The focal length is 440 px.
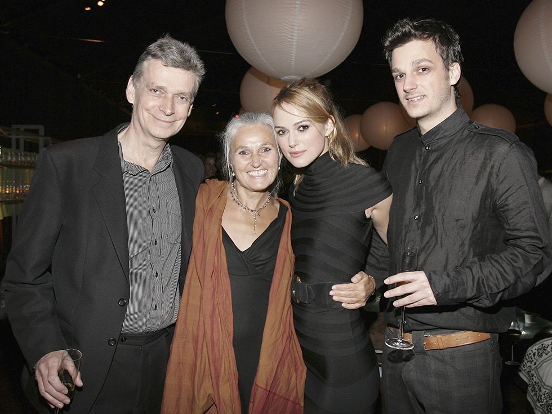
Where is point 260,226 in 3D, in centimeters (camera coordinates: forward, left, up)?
(201, 7, -9)

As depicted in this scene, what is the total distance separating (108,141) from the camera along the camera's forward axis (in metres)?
1.70

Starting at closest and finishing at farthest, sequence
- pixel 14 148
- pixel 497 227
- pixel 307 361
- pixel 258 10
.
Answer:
pixel 497 227
pixel 307 361
pixel 258 10
pixel 14 148

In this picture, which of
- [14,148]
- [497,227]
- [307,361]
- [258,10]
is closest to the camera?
[497,227]

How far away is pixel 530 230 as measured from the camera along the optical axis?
56.0 inches

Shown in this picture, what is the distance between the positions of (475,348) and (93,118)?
11118mm

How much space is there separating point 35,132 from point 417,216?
7117 millimetres

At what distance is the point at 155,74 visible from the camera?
5.68 feet

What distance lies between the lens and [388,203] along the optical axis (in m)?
1.84

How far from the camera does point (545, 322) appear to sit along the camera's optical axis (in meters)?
3.68

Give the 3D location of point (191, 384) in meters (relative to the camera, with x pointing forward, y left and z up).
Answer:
(1.83, 0.35, -0.74)

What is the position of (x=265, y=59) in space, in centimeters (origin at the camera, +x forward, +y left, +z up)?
(272, 7, 92)

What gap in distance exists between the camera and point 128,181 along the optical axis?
1.70 m

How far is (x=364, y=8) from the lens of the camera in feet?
20.8

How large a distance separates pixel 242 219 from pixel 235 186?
0.18 m

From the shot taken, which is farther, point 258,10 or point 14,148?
point 14,148

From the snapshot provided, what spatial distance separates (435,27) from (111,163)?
132cm

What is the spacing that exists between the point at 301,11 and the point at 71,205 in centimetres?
161

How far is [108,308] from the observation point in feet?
5.11

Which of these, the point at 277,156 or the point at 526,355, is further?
the point at 526,355

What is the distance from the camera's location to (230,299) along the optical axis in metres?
1.84

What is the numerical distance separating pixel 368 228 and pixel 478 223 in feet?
1.53

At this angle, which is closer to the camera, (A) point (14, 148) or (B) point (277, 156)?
(B) point (277, 156)
